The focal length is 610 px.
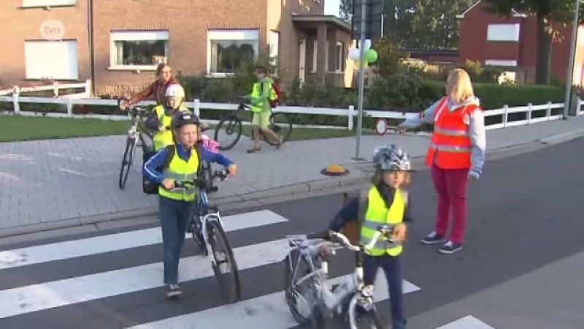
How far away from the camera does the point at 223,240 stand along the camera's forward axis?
5.07 metres

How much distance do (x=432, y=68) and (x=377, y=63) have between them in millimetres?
10341

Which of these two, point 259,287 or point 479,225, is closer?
point 259,287

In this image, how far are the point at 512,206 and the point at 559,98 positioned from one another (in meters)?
17.5

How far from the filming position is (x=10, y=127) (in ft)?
50.8

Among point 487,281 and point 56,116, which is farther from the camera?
point 56,116

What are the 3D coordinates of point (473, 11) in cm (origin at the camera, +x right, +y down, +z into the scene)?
(1359, -1146, 4603)

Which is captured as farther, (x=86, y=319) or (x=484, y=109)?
(x=484, y=109)

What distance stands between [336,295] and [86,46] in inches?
942

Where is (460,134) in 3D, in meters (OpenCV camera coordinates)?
(1.72, -0.31, 6.29)

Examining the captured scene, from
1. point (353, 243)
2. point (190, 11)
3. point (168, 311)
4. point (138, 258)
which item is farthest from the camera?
point (190, 11)

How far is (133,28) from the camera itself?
24.8 meters

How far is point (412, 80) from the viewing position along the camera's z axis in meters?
17.7

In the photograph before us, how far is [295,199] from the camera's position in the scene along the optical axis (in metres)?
8.93

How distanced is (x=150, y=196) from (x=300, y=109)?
8433 millimetres

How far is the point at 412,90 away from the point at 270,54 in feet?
22.5

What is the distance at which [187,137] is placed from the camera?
4.89 m

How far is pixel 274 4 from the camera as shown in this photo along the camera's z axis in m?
23.4

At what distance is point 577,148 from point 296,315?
12.4 m

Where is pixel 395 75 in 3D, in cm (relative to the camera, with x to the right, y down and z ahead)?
(308, -264, 1831)

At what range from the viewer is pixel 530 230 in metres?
7.31

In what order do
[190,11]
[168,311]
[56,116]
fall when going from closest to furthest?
[168,311], [56,116], [190,11]

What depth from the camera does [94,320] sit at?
4738 millimetres
